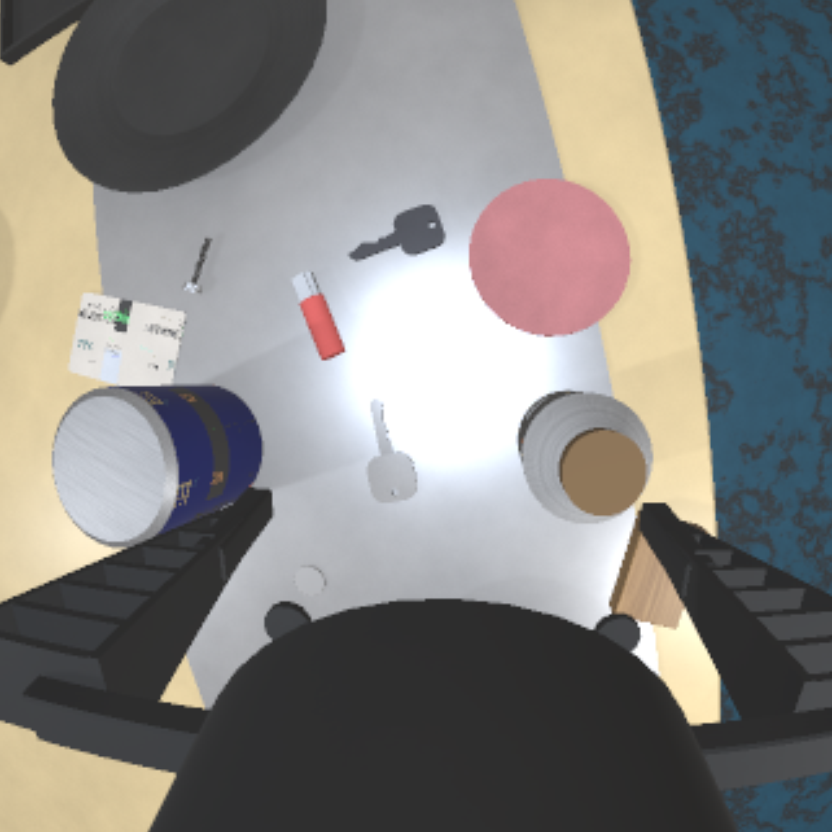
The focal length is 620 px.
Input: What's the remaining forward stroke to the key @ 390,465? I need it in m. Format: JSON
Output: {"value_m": 0.191}
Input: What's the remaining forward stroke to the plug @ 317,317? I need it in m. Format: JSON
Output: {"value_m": 0.197}
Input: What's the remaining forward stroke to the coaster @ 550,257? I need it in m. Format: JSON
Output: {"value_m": 0.205}
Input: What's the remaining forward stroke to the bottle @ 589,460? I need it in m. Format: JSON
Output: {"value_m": 0.060}
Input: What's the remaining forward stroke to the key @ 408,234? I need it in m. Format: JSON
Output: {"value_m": 0.212}
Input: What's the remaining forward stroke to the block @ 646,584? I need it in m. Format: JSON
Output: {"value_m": 0.154}
